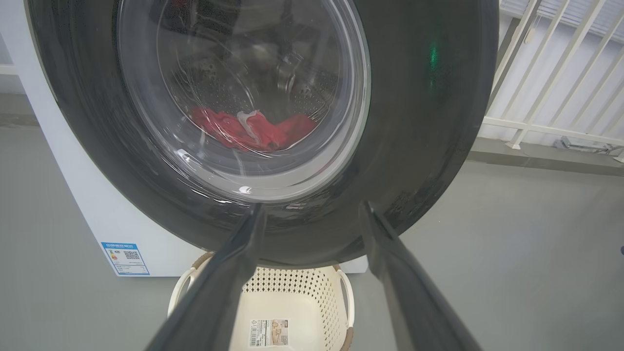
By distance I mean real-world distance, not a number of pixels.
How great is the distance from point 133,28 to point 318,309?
600 mm

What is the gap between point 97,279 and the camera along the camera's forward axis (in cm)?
54.7

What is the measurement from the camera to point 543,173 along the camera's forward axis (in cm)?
141.1

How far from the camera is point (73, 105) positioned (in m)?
0.27

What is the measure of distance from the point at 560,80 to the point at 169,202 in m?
1.99

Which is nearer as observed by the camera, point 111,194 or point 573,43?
point 111,194

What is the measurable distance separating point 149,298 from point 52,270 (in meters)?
0.26

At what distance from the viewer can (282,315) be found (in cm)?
54.9

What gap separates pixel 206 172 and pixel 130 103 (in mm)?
134

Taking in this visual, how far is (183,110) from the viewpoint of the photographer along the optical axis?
1.255ft

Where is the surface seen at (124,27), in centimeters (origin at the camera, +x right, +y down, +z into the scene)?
(-21.6, -18.6, 26.0)

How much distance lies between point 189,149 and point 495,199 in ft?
4.22

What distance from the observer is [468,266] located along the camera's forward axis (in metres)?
0.76

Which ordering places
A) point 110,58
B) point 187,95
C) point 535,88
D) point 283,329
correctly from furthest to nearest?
point 535,88 > point 283,329 > point 187,95 > point 110,58

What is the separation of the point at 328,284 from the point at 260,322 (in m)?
0.18

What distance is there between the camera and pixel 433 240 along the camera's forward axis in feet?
2.74

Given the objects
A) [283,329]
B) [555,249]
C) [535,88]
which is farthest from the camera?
[535,88]

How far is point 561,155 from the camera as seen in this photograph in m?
1.44

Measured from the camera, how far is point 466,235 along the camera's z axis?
881mm

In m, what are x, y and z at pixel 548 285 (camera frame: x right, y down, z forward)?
(0.751, 0.307, 0.728)

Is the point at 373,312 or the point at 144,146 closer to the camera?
the point at 144,146

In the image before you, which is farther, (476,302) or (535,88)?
(535,88)

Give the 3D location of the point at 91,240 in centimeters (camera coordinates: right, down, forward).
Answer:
(-59.3, 13.8, 62.2)
